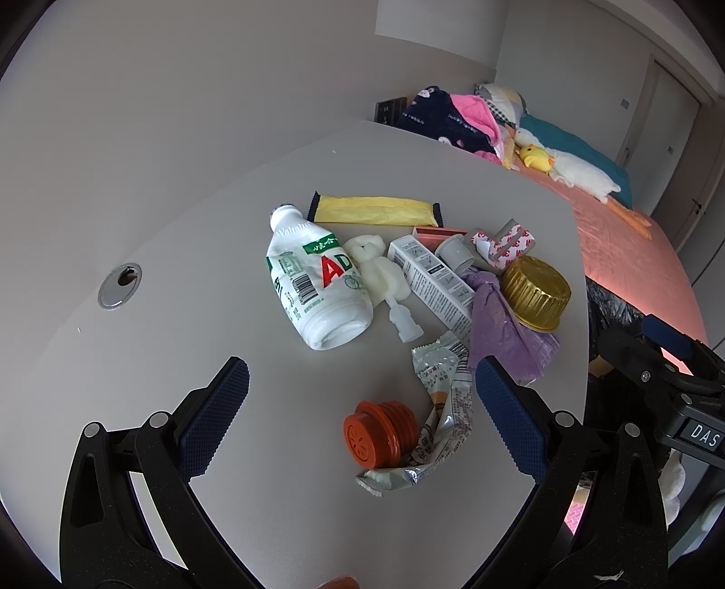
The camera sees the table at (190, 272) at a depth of 23.9 cm.
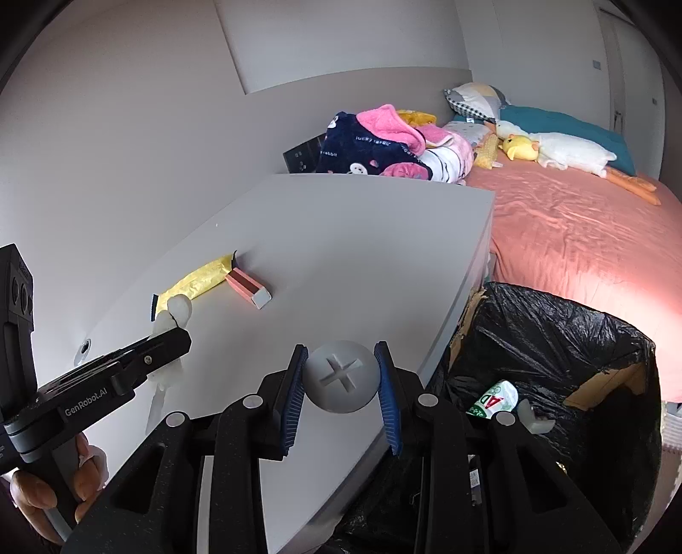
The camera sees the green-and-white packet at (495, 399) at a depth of 35.1 cm.
